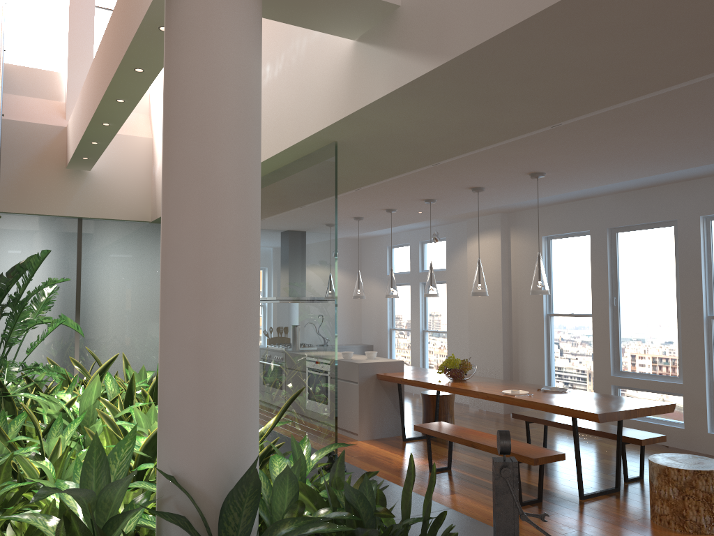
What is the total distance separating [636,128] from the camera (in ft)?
12.4

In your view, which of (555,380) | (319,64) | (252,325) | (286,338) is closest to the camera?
(252,325)

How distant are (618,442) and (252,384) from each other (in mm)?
3862

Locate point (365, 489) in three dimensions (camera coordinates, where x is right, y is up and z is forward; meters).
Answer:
(0.03, -0.82, 2.29)

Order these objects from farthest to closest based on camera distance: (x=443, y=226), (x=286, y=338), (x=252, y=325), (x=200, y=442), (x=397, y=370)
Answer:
(x=443, y=226), (x=397, y=370), (x=286, y=338), (x=252, y=325), (x=200, y=442)

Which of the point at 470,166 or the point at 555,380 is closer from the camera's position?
the point at 470,166

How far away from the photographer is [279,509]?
87.4 inches

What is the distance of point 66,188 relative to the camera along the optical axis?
222 inches

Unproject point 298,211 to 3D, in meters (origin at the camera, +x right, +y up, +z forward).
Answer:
(-0.32, 0.31, 3.42)

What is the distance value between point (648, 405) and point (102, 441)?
149 inches

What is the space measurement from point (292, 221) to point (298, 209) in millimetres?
100

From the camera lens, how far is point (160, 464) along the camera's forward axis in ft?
6.40

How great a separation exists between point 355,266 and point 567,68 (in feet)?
31.7

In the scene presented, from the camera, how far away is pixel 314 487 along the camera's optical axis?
268cm

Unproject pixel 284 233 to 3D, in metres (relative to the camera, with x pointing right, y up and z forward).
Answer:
(-0.42, 0.20, 3.58)

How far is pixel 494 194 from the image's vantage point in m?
6.00

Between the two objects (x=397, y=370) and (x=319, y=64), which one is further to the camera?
(x=397, y=370)

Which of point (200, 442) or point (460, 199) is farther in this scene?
point (460, 199)

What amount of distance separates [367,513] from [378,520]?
0.22 meters

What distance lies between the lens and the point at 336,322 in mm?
3016

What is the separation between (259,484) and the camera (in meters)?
1.77

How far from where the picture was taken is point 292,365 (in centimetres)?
343

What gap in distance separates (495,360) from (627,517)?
421cm
